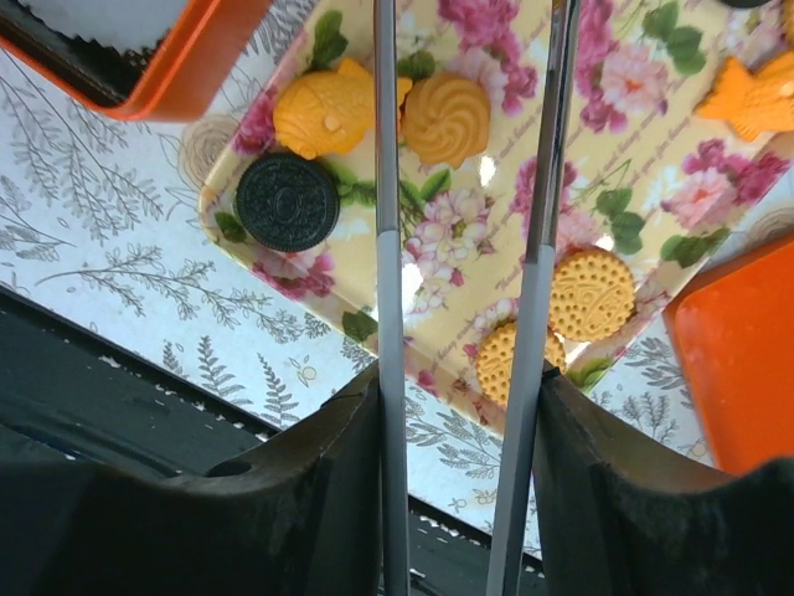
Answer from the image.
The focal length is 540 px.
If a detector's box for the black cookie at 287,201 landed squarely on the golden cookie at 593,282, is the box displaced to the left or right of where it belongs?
right
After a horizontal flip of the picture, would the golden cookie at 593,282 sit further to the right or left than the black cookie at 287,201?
left
